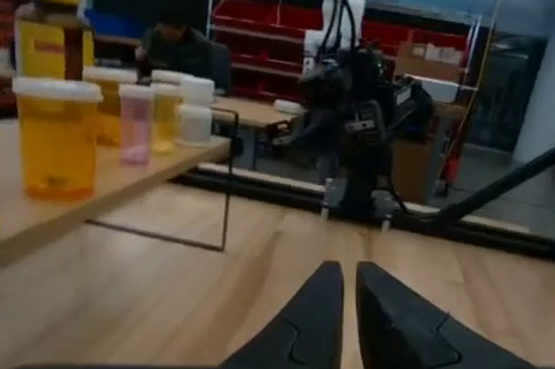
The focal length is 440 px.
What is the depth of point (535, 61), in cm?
500.2
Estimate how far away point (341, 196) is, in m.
0.791
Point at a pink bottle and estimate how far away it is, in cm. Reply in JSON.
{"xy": [137, 95], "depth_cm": 34.7}
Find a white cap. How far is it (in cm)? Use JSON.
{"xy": [29, 85], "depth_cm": 24.8}
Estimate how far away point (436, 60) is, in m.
3.234
